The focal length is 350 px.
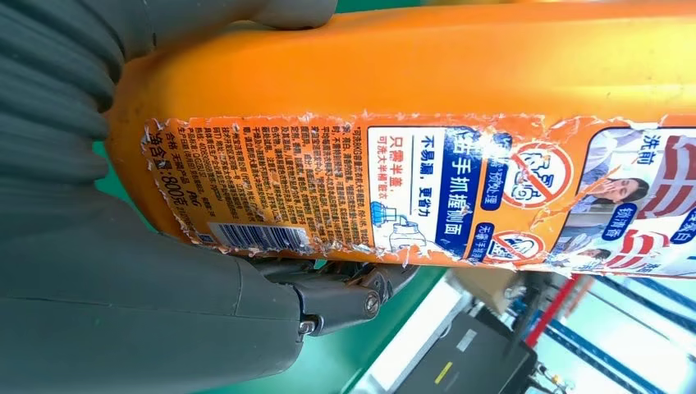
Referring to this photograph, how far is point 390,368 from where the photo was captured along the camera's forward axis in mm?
759

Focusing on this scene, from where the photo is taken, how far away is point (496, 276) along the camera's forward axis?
28.51 inches

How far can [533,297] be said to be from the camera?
2.322 ft

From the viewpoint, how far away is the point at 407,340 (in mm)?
762
